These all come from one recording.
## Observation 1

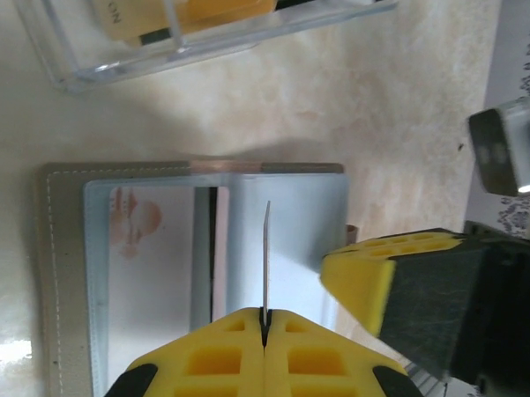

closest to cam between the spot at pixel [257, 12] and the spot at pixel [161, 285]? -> the spot at pixel [257, 12]
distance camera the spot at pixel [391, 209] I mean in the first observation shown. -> approximately 333 mm
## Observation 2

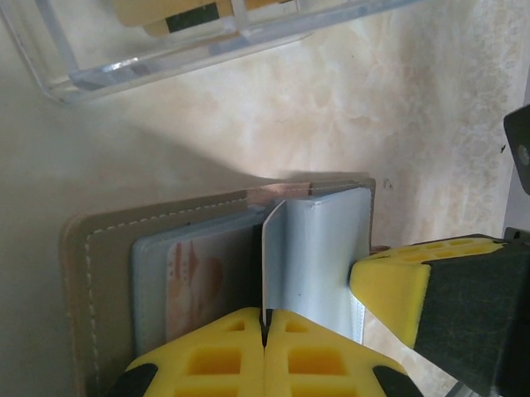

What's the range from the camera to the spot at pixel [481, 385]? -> approximately 133 mm
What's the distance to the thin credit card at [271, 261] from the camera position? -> approximately 121 mm
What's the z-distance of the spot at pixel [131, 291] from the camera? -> approximately 88 mm
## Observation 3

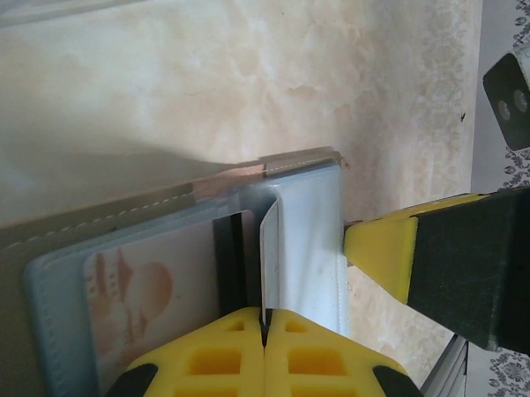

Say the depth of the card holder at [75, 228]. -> approximately 78 mm
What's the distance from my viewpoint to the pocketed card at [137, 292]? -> approximately 91 mm
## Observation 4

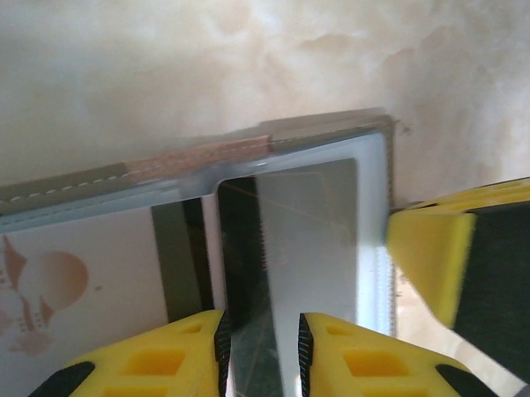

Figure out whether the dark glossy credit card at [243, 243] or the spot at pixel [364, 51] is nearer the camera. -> the dark glossy credit card at [243, 243]
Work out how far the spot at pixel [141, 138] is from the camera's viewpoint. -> approximately 88 mm
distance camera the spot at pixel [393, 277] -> approximately 156 mm
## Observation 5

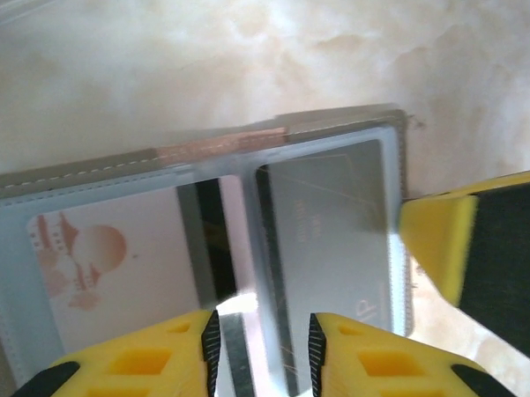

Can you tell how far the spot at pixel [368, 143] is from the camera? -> approximately 127 mm
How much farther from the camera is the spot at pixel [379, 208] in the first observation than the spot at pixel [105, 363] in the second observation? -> 227 mm
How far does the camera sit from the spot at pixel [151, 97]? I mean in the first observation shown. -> approximately 135 mm
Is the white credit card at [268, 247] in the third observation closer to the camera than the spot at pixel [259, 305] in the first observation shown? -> yes
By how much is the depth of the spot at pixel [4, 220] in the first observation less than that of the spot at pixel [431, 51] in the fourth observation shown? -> 43 mm
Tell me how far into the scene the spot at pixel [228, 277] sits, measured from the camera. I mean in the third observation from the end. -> approximately 117 mm
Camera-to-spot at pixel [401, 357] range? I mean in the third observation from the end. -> approximately 288 mm
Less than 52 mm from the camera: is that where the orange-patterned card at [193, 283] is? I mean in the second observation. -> no
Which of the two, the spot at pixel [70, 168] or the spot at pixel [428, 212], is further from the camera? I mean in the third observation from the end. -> the spot at pixel [428, 212]
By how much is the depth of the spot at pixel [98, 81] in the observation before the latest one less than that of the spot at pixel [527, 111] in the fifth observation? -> 114 mm
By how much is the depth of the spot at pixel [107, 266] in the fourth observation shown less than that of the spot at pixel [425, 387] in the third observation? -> 298 mm
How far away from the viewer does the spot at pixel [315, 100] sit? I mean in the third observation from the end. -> approximately 158 mm
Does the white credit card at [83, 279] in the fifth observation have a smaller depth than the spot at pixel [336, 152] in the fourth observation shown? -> yes
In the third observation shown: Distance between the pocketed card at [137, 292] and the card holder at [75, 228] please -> approximately 24 mm
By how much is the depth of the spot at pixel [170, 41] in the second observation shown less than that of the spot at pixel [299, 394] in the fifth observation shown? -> 32 mm
